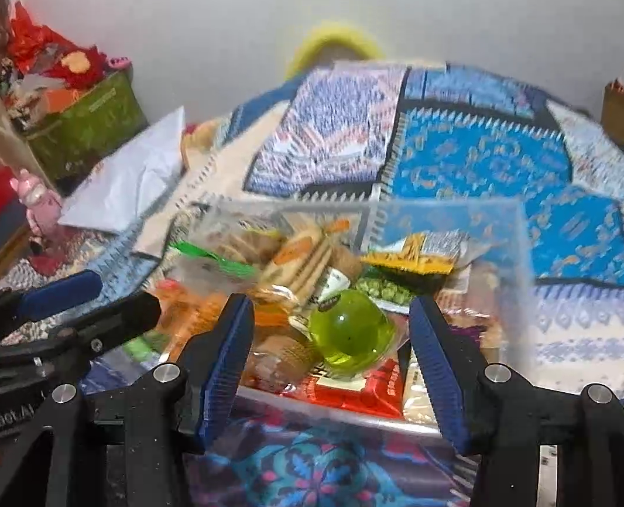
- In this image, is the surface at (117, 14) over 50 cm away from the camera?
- Yes.
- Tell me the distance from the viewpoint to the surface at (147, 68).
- Seen from the camera, the surface at (147, 68) lies at a depth of 139 cm.
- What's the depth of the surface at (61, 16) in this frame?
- The camera is separated from the surface at (61, 16) by 121 cm.
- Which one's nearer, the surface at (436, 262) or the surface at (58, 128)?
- From the camera's viewpoint, the closer of the surface at (436, 262) and the surface at (58, 128) is the surface at (436, 262).
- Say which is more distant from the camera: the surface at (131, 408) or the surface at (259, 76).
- Of the surface at (131, 408) and the surface at (259, 76), the one with the larger depth is the surface at (259, 76).
